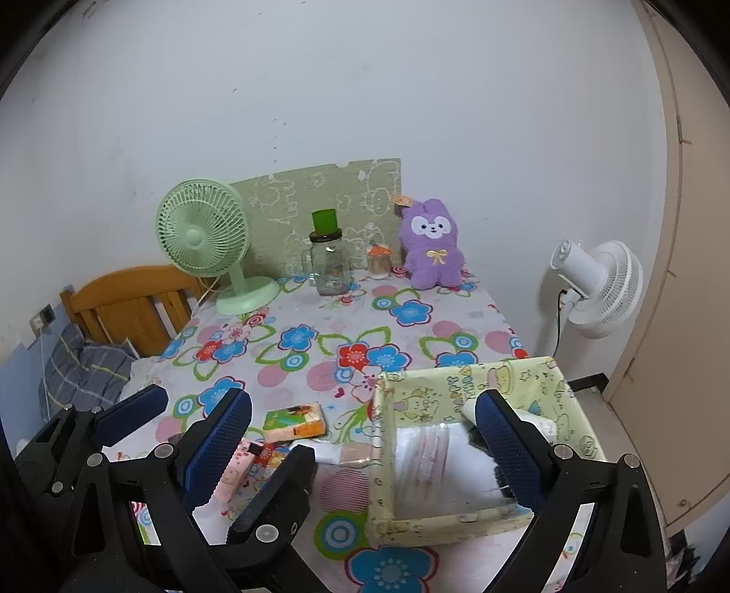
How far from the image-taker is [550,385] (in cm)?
23.9

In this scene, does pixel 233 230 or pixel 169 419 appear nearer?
pixel 169 419

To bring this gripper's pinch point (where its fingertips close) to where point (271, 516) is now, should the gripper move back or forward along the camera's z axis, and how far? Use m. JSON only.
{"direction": "back", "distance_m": 0.062}

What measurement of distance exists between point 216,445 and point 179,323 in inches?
36.13

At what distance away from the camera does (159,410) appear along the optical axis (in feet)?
0.427

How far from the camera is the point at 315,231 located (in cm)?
56.8

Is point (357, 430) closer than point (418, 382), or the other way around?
point (418, 382)

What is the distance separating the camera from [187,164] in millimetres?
572

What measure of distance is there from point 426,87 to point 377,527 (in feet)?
2.515

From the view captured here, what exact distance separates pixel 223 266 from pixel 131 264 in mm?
541

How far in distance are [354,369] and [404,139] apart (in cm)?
52.8

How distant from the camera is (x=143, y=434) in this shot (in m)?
0.314

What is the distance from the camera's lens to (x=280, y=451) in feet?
0.912

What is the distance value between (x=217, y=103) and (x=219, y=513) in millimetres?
824

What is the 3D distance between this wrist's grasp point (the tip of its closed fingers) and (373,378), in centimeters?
27.4

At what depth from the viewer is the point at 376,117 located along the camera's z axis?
54.0cm

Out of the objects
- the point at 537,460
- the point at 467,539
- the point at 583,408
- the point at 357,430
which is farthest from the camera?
the point at 583,408

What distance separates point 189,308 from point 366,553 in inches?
34.14

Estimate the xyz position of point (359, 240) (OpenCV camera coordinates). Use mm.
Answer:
(-8, -186, 703)

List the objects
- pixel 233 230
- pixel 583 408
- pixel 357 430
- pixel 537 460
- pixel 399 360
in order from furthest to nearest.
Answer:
pixel 583 408, pixel 233 230, pixel 399 360, pixel 357 430, pixel 537 460

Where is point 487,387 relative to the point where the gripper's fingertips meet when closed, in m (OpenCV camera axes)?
(0.130, 0.042, 0.138)

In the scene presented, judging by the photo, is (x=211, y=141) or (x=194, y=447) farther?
(x=211, y=141)

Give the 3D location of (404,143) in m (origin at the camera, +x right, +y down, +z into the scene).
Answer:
(0.099, -0.399, 0.572)

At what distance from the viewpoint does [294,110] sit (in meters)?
0.524

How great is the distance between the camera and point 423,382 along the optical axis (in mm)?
266

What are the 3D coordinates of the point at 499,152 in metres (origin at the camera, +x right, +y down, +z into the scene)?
(0.345, -0.406, 0.566)

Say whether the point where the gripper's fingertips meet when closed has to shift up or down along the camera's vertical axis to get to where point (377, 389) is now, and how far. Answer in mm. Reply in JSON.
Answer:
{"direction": "down", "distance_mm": 33}
